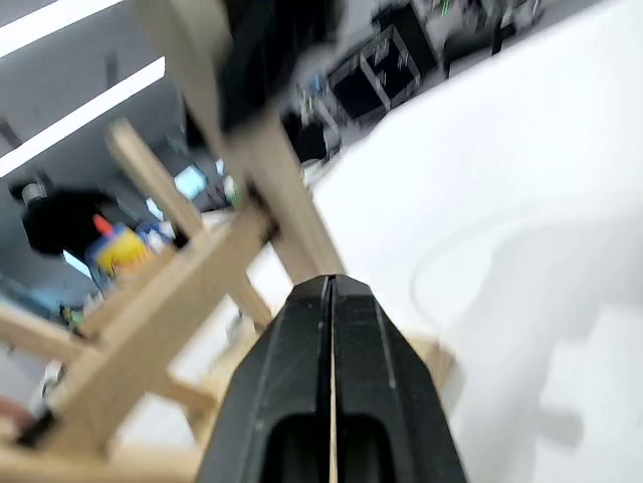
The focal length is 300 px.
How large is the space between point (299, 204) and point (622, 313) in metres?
0.166

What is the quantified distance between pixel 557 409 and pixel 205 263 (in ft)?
0.560

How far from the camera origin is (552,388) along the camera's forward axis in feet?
0.465

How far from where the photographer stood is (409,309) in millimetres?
241

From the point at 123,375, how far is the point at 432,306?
0.193 meters

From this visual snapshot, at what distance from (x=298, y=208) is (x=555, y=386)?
14.9cm

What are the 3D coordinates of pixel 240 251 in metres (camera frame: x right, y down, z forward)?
(-0.044, -0.006, 0.153)

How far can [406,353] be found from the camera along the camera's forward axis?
0.211ft

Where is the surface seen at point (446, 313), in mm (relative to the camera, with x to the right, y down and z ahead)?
(84, 35, 215)

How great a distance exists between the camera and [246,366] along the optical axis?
6.3cm

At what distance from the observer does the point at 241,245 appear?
0.152 m

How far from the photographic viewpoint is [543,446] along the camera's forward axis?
0.127 m

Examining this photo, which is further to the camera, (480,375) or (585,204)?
(585,204)

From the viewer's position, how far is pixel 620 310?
14.7 cm

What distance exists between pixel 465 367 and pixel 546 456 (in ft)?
0.187

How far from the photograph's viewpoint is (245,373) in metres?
0.062

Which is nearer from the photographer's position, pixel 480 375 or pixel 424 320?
pixel 480 375

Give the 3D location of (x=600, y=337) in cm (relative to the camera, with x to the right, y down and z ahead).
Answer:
(13.0, 3.5, 14.5)

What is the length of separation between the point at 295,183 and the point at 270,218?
2.3 centimetres

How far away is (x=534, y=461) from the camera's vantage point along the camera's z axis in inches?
4.93
